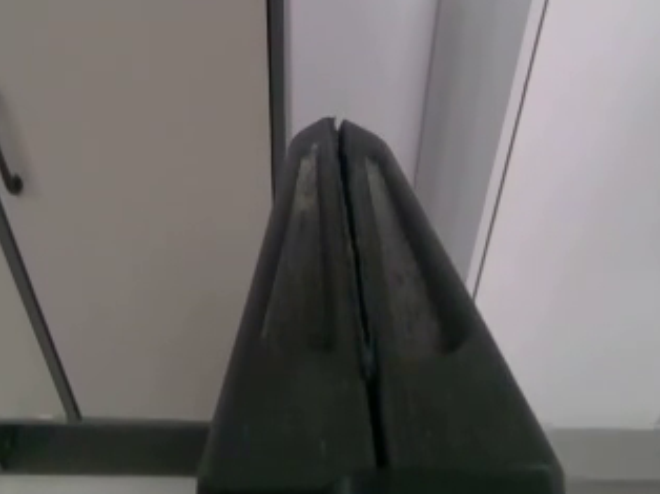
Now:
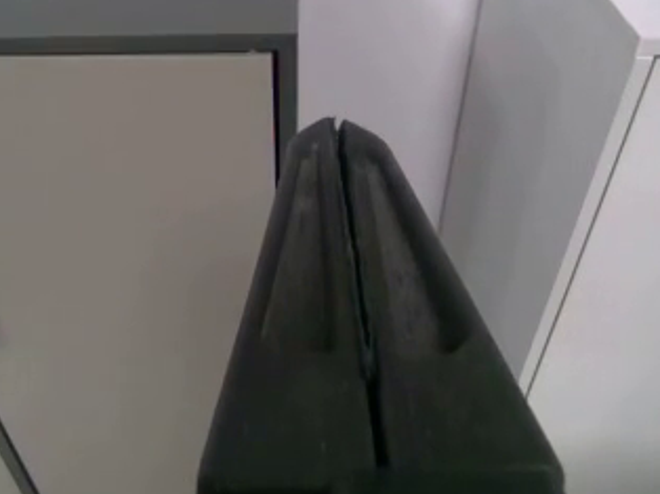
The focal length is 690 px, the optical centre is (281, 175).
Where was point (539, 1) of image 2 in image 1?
out of view
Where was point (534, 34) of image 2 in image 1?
out of view
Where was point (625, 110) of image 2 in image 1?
out of view
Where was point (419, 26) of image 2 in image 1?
out of view
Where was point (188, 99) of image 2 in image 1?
out of view
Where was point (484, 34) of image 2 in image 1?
out of view
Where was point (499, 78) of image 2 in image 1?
out of view
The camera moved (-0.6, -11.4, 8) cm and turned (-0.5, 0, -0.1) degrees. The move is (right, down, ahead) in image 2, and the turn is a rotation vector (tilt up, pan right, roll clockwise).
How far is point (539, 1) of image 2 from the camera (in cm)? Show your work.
Same point in image 1: out of view, so can't triangulate
Depth ~ 46.4 cm
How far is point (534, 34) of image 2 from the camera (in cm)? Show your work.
Same point in image 1: out of view, so can't triangulate
Depth ~ 47.2 cm
